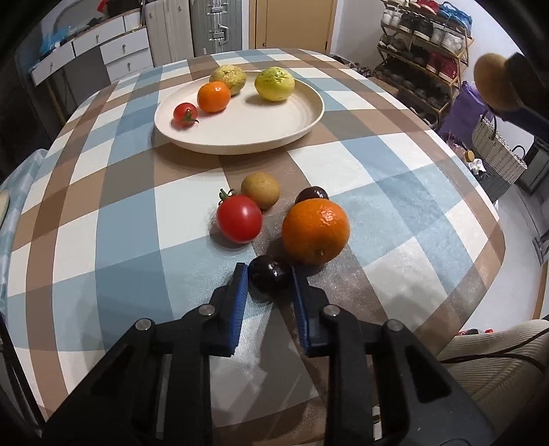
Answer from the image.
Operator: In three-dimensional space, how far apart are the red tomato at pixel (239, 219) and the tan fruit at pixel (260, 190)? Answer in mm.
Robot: 29
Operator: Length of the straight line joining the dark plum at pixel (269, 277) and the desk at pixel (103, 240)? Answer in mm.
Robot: 152
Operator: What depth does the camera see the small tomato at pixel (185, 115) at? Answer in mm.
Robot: 211
